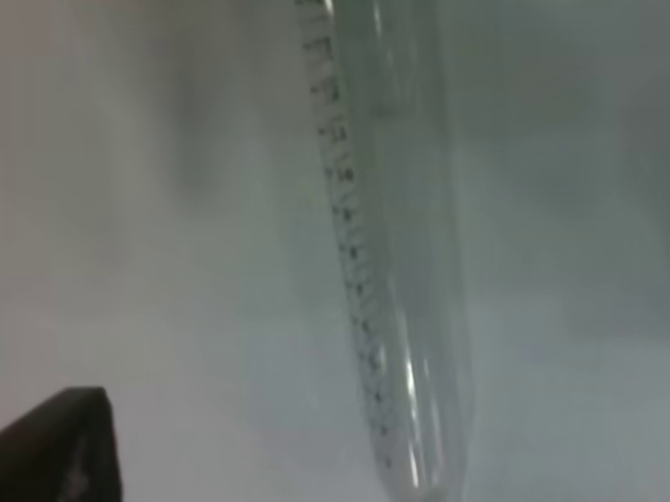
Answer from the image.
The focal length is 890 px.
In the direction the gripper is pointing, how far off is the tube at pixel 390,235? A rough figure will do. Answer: around 4 centimetres
